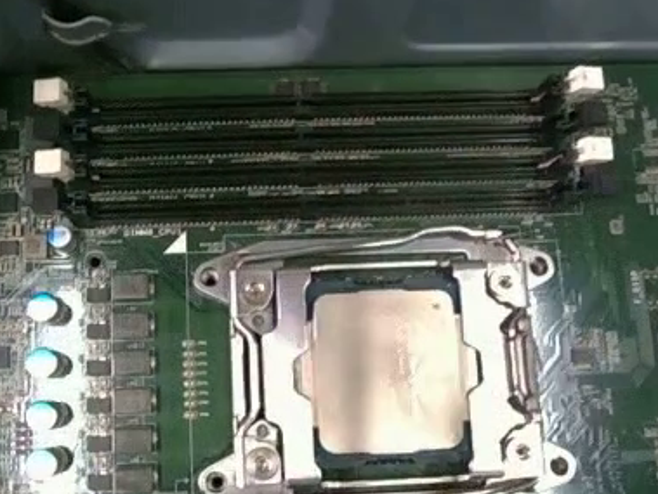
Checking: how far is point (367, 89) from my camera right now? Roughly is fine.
about 21 cm
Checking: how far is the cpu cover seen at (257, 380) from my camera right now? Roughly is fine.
about 18 cm
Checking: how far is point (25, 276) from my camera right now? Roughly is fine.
about 19 cm
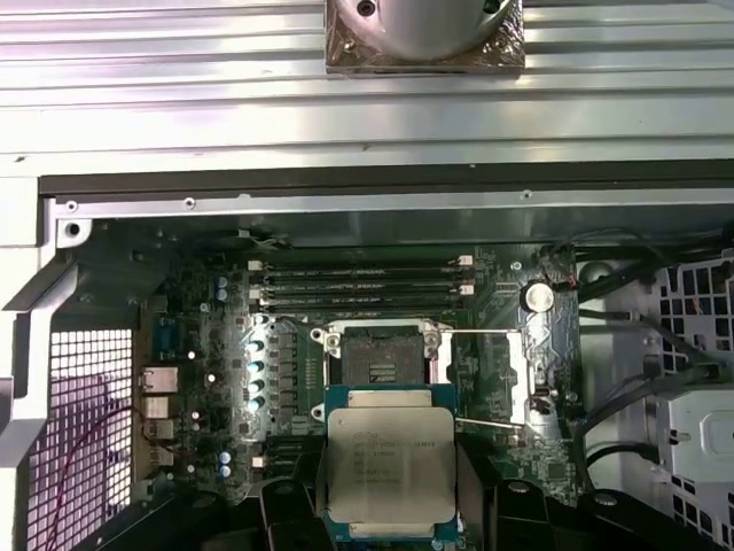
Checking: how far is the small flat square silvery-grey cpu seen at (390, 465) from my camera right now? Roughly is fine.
about 15 cm
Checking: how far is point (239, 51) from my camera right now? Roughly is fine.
about 37 cm
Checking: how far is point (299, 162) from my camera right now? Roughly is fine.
about 37 cm
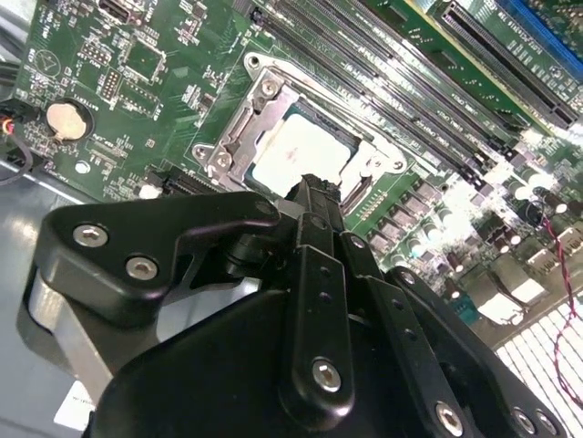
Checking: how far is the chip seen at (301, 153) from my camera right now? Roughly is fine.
about 19 cm
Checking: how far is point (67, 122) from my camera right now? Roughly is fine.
about 19 cm
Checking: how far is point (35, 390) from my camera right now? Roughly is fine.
about 28 cm
